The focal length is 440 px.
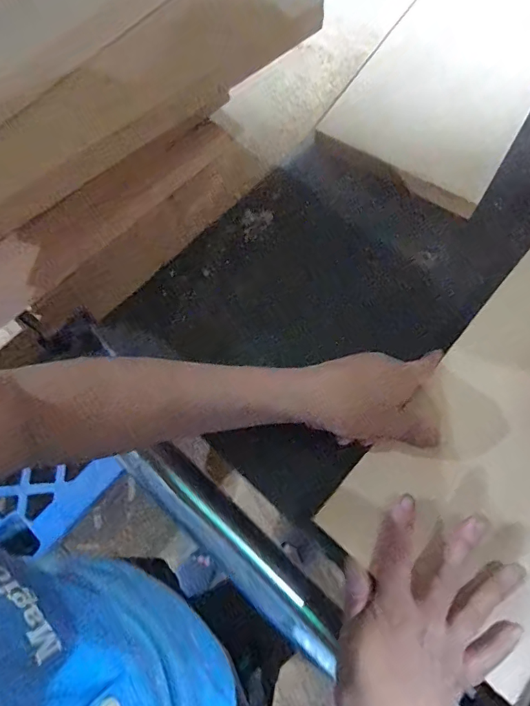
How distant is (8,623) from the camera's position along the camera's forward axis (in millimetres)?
201

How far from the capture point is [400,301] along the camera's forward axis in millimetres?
398

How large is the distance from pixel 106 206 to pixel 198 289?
0.120 meters

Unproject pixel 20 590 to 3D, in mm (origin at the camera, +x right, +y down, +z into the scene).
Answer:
(-113, 110, 217)

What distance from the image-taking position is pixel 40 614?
8.49 inches

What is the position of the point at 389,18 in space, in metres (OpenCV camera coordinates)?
(0.161, -0.429, 0.536)

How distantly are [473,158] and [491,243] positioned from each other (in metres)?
0.116

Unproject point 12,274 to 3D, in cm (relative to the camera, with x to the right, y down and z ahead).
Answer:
(-22.2, -7.1, 40.3)

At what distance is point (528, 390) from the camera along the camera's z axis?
13.35 inches

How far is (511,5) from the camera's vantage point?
0.516m

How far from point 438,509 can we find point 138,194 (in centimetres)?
38.5

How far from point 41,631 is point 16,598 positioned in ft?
0.061

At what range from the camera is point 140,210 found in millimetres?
441

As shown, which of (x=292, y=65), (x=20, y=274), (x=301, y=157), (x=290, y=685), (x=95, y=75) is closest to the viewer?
(x=95, y=75)

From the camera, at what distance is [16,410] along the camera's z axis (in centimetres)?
26.9

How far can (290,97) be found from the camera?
1.646ft

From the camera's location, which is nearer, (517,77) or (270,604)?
(270,604)

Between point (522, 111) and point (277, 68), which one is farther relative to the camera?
point (277, 68)

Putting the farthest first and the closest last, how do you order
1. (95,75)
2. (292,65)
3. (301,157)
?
1. (292,65)
2. (301,157)
3. (95,75)

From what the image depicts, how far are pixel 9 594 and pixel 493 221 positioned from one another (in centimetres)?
46.5

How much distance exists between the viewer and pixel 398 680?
25.7 cm

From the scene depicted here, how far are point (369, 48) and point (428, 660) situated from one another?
618mm

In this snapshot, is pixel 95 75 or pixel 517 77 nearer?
pixel 95 75
